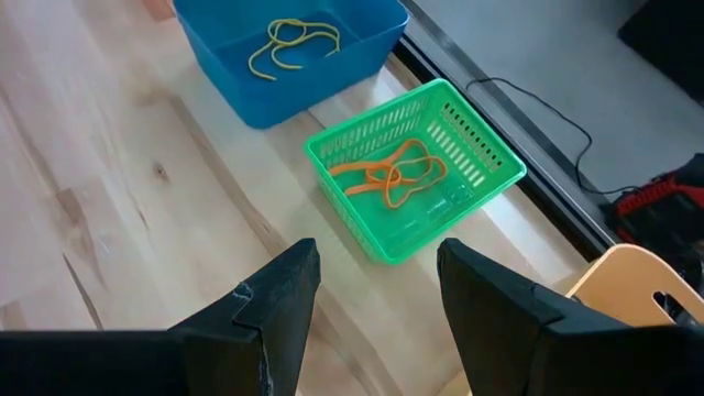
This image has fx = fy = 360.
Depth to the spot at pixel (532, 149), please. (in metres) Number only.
1.520
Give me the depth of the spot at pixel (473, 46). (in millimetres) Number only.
1765
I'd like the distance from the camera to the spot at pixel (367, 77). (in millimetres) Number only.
381
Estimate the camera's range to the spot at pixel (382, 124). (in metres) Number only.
0.310
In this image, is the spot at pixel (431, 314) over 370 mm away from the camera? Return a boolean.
false
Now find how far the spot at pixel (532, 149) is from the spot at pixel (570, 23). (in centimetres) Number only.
103.2
